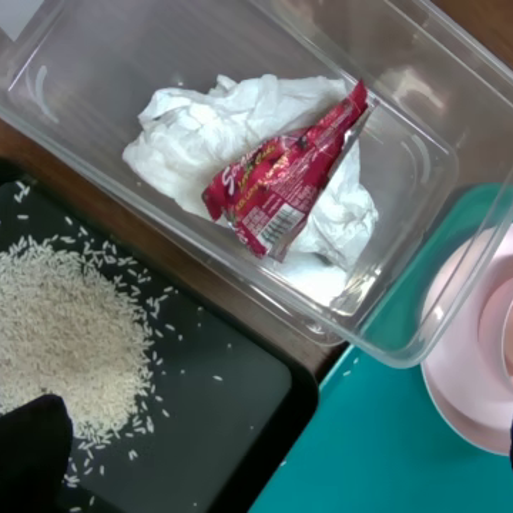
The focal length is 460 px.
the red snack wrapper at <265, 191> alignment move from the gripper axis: 1.8 cm left; 2.1 cm down
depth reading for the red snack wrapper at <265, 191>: 29.8 cm
